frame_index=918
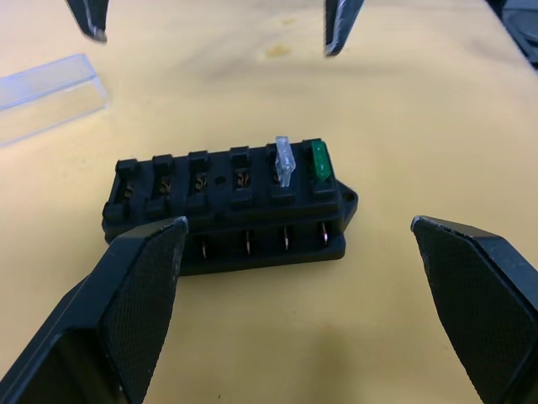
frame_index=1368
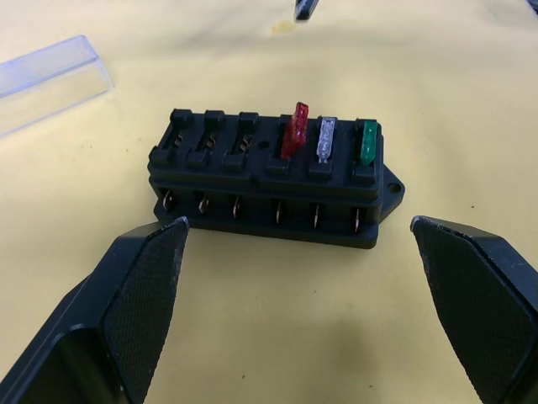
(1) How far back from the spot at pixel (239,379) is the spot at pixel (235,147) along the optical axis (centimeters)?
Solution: 3.1 cm
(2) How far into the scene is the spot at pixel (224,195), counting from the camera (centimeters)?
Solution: 13.3 cm
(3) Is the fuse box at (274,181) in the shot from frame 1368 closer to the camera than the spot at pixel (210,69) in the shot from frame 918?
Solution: Yes
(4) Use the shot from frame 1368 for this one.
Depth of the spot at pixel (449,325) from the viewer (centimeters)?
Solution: 8.1 cm
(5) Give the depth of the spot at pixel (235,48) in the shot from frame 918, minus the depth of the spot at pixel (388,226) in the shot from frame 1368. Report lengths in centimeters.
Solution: 11.0 cm
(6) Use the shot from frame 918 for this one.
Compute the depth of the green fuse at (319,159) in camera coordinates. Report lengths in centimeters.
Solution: 12.7 cm
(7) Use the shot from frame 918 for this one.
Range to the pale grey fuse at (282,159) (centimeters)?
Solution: 12.2 cm
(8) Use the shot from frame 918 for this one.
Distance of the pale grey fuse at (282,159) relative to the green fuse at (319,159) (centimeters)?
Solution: 1.5 cm
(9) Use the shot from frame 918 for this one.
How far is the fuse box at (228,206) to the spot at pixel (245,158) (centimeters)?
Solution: 2.2 cm
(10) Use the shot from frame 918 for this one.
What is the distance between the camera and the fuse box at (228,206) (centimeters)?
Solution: 12.3 cm
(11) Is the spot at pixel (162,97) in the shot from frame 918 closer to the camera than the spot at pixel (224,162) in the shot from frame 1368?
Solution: No
